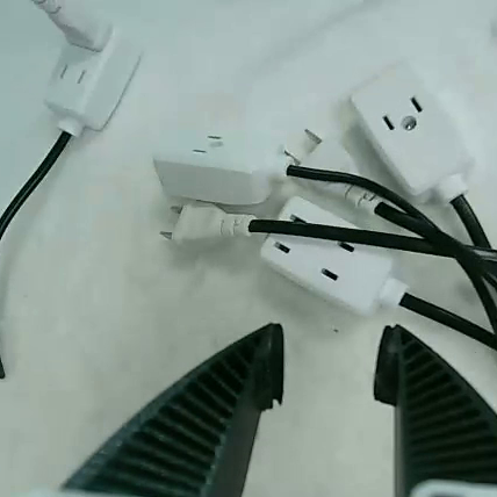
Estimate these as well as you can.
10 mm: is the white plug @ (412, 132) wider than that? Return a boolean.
True
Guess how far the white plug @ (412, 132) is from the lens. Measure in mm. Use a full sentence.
Looking through the camera, the white plug @ (412, 132) is about 188 mm away.
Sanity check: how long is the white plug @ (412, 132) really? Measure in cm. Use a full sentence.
A ruler laid along the white plug @ (412, 132) would read about 5.4 cm.
